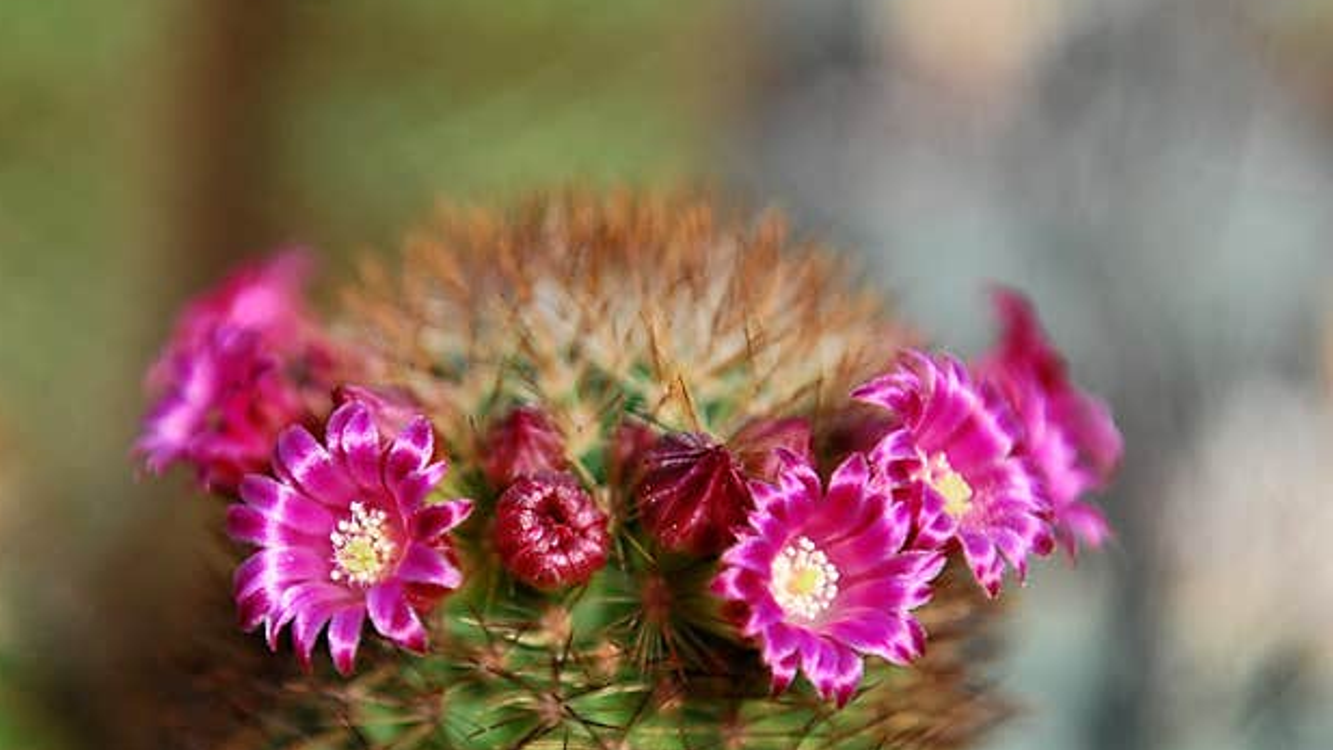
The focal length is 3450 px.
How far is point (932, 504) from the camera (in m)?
0.251
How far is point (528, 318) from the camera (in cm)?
27.0
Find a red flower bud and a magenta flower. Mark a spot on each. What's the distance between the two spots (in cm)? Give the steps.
Red flower bud: pixel (549, 530), depth ≈ 25.0 cm
Magenta flower: pixel (346, 537), depth ≈ 25.3 cm
Difference across the image ≈ 1.5 cm
Depth difference = 25.3 - 25.0 = 0.3 cm
Total distance = sqrt(difference across the image^2 + depth difference^2) = sqrt(1.5^2 + 0.3^2) = 1.5 cm
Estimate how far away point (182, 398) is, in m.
0.270
